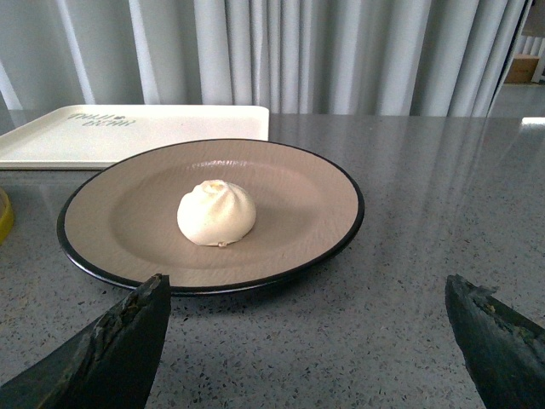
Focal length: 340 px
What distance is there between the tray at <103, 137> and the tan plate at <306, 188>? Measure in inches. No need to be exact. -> 15
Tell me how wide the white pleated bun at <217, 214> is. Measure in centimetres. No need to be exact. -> 6
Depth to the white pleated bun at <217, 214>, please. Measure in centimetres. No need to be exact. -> 24
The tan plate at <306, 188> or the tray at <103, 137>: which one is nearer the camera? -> tan plate
